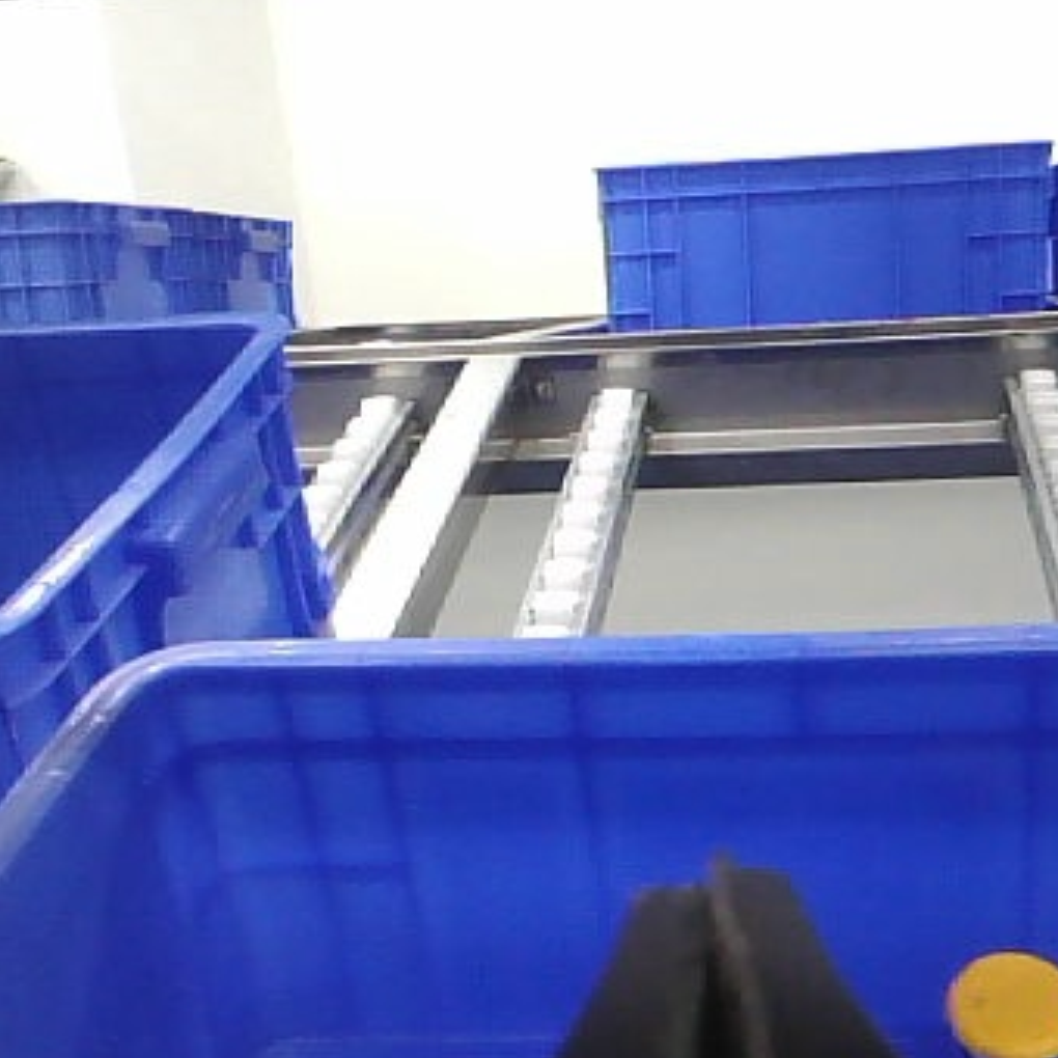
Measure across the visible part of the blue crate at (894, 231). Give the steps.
True size ≈ 39.9 cm
Edge pixels: (609, 251), (1047, 226)
Size in the image = √((1047 − 609)² + (251 − 226)²) = 439 px
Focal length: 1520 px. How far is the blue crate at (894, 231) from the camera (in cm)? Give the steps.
Depth = focal length × true size ÷ size in the image = 1520 × 39.9 ÷ 439 = 138.2 cm
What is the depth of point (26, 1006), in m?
0.398
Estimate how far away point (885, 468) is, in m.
1.075
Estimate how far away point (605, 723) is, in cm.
46.6
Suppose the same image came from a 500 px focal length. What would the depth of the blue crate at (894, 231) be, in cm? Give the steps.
Depth = focal length × true size ÷ size in the image = 500 × 39.9 ÷ 439 = 45.4 cm
